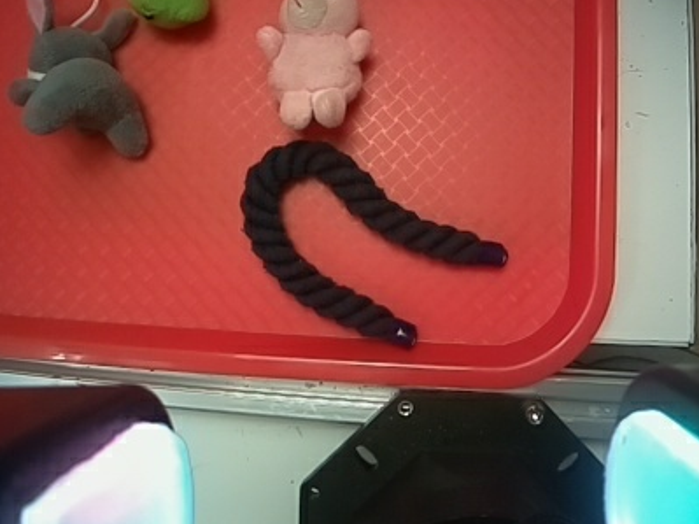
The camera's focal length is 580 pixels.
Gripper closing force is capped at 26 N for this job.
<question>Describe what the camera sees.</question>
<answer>A red tray with a woven-looking texture holds a thick dark rope bent into a U, along with a gray plush toy, a pink plush toy and part of something green. The tray rests on a pale surface with a metal strip along its near edge. Parts of the gripper show at the bottom of the view.</answer>
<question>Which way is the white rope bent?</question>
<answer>The thick rope is black, not white, and it bends into a U shape that opens toward the lower right.</answer>
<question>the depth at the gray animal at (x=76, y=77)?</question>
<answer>25.4 cm</answer>
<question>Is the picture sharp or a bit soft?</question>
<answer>A bit soft and grainy</answer>
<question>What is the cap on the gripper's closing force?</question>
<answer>The closing force is capped at 26 N.</answer>
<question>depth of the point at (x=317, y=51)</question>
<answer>25.8 cm</answer>
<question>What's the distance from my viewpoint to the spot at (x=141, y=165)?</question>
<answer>29.6 cm</answer>
